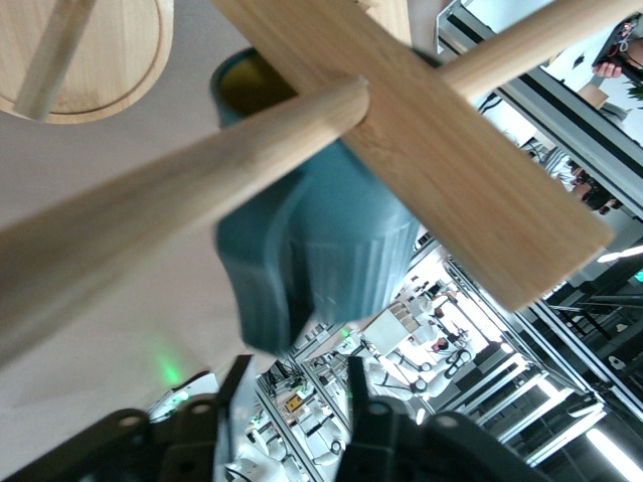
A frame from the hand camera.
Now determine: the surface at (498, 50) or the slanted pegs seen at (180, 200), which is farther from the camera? The surface at (498, 50)
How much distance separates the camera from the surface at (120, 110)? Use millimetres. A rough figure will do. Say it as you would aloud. Three hundred twelve millimetres
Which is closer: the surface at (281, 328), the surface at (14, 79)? The surface at (281, 328)
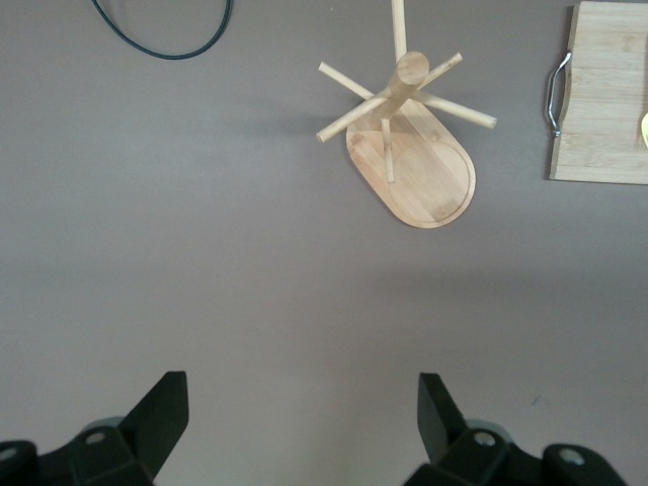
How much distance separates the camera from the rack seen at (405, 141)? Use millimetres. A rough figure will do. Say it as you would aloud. Five hundred seventy-three millimetres
